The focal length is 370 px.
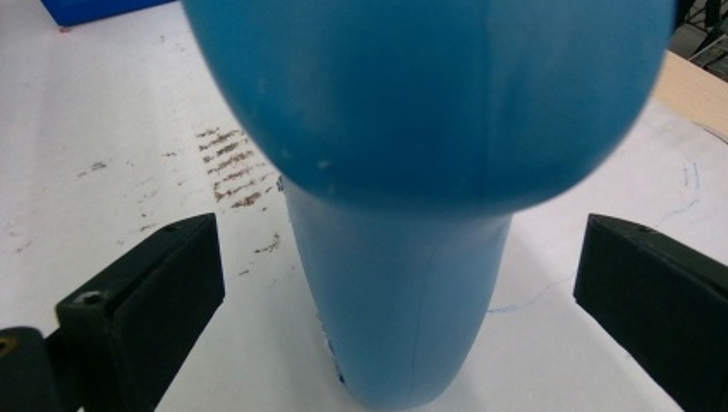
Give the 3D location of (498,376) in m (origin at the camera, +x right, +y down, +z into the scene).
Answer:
(0.055, 0.070, 0.152)

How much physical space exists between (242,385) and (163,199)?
116 millimetres

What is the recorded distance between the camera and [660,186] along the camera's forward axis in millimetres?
201

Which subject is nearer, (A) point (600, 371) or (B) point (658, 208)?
(A) point (600, 371)

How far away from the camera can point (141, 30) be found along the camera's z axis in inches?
12.65

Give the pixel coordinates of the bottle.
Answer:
(412, 129)

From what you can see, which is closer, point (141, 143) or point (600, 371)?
point (600, 371)

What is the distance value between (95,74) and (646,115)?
390mm

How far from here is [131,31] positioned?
0.321 meters

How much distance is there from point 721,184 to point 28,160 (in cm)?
40.7

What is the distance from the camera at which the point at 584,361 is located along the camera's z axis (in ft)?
0.503

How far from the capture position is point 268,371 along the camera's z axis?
15.7 centimetres

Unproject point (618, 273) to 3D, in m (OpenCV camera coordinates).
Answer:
(0.056, 0.015, 0.081)

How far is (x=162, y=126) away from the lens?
0.813ft

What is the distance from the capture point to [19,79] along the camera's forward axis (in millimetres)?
285

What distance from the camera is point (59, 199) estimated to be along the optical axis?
0.215m

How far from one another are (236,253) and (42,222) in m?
0.116
